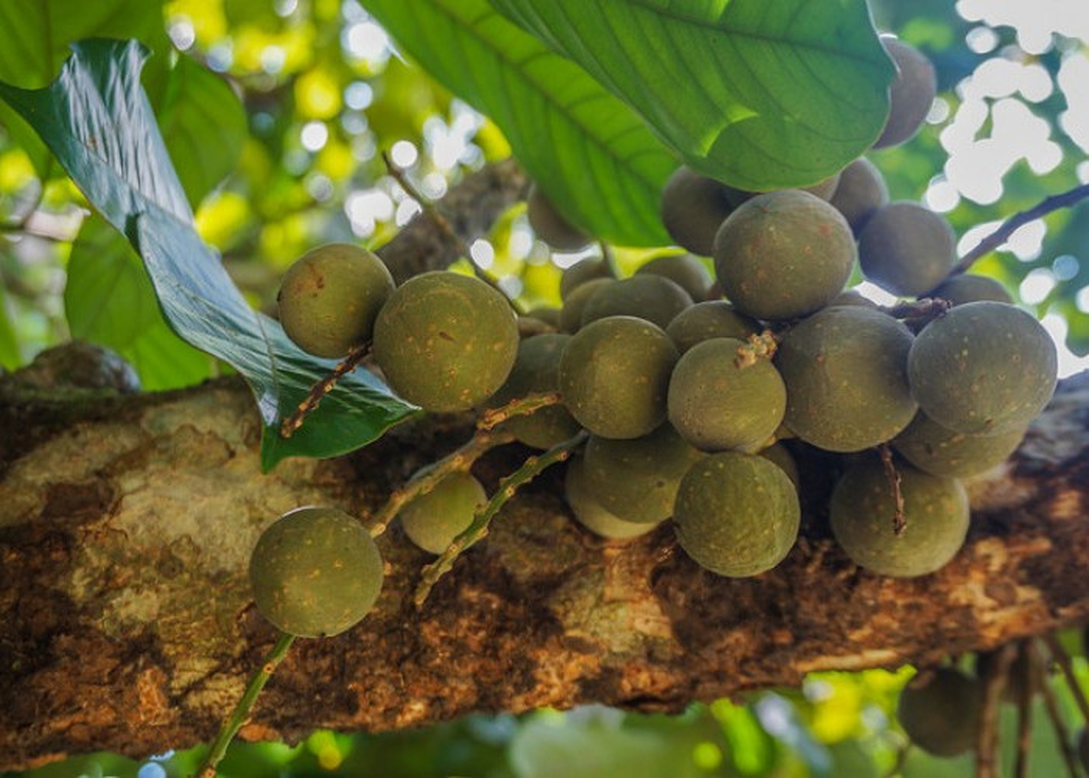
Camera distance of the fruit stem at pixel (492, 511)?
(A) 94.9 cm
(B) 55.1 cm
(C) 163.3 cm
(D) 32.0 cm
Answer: D
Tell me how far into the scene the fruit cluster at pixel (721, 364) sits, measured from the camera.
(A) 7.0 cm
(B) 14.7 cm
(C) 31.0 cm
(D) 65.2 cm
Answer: C
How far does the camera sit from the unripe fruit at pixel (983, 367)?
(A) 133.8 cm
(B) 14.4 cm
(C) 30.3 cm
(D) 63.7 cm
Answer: C
